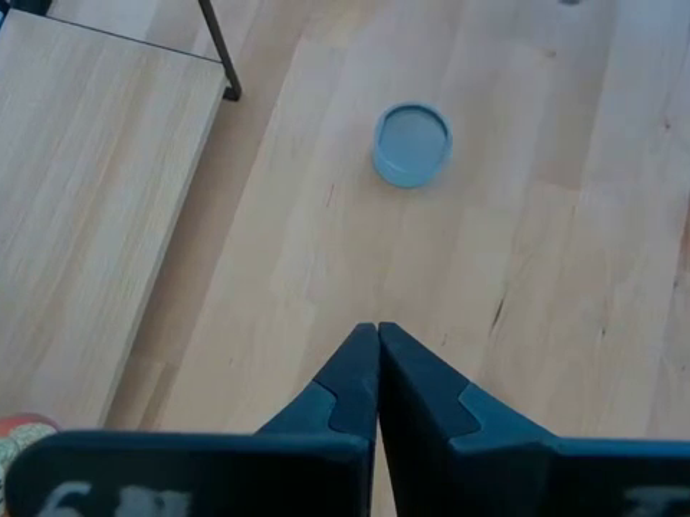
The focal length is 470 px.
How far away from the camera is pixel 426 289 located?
1.305ft

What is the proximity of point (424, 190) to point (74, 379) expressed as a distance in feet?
1.04

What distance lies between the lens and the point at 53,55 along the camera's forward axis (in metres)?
0.38

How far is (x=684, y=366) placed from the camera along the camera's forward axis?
0.39 metres

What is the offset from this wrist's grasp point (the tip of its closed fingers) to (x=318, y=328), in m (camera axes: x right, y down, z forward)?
(-0.029, 0.038, 0.279)

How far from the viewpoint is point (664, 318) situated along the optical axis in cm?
40.0

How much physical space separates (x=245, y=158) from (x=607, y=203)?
1.064 feet

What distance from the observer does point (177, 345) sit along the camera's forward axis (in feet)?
1.25

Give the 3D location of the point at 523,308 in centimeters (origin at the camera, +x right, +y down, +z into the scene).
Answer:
(15.1, 4.2, 39.7)

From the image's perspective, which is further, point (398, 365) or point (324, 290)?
point (324, 290)

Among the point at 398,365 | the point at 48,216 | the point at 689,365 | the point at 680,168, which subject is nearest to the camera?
the point at 398,365

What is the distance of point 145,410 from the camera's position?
0.37 meters

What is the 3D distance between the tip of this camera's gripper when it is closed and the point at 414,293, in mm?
292

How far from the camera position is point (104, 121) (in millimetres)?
370

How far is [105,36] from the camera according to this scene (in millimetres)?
385

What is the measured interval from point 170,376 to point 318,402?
0.35 metres

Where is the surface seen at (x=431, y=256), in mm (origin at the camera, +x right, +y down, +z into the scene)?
(74, -2, 404)

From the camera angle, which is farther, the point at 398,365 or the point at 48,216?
the point at 48,216

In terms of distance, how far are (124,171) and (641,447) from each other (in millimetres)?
391

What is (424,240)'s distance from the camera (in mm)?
406

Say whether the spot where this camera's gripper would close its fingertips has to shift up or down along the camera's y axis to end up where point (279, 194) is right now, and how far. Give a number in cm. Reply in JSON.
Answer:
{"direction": "up", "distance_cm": 7.7}

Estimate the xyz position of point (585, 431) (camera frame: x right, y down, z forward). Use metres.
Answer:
(0.195, 0.141, 0.379)

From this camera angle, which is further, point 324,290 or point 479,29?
point 479,29

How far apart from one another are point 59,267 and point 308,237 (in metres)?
0.20

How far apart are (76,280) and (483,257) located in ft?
1.08

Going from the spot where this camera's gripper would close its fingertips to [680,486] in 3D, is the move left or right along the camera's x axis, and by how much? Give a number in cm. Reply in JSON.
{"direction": "right", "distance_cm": 1.9}

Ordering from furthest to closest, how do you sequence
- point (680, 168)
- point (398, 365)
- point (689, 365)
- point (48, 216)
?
point (680, 168) > point (689, 365) > point (48, 216) > point (398, 365)
